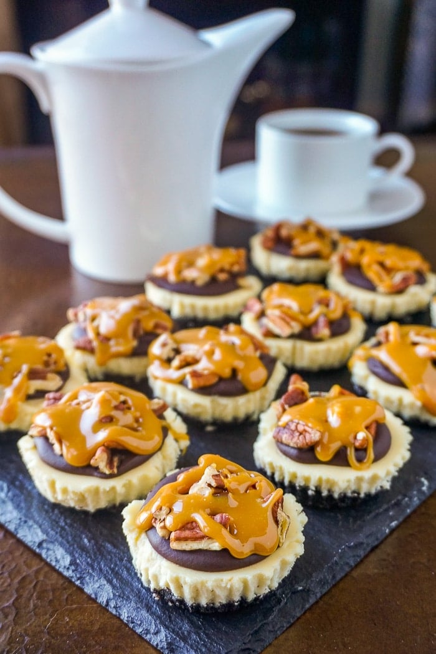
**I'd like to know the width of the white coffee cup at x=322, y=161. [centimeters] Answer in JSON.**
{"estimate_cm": 6.9}

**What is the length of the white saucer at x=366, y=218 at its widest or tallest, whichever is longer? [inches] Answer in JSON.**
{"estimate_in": 5.5}

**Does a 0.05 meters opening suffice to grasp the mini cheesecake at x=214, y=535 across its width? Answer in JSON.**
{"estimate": false}

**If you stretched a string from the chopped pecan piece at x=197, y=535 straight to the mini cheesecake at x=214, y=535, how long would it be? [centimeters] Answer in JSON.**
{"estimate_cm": 0.7}

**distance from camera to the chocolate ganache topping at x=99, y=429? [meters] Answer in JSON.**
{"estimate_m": 0.454}

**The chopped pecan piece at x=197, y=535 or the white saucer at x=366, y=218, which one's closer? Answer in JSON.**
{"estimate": "chopped pecan piece"}

